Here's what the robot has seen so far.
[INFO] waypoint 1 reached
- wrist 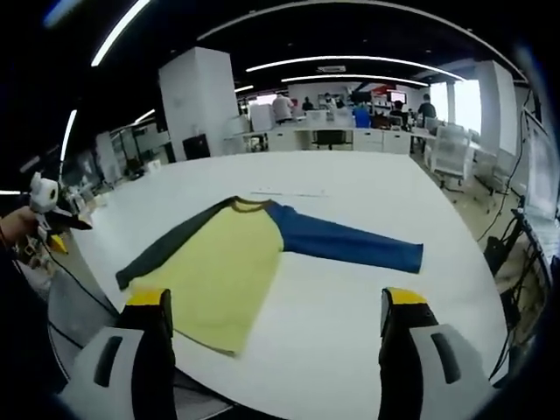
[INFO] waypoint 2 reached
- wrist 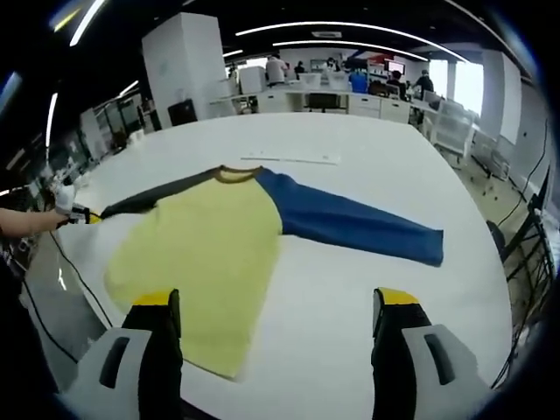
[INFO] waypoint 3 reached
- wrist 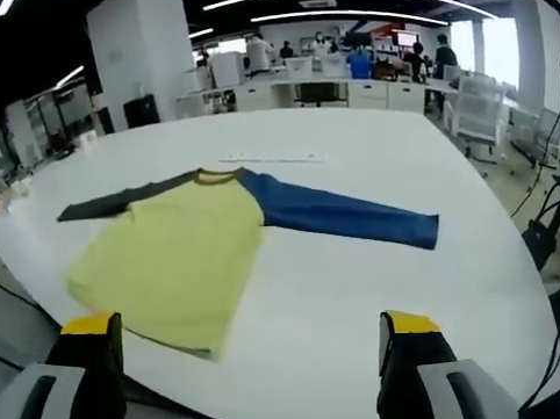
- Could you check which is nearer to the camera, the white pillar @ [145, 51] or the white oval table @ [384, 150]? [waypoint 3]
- The white oval table.
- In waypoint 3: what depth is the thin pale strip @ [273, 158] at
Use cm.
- 64.5 centimetres.
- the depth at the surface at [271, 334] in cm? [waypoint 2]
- 18.9 centimetres.
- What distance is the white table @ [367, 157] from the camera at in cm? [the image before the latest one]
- 48.4 centimetres.
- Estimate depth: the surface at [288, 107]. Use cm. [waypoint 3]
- 288.9 centimetres.
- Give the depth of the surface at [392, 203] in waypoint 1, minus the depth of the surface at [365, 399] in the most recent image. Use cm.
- 30.4 centimetres.
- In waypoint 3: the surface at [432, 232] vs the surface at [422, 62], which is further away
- The surface at [422, 62].
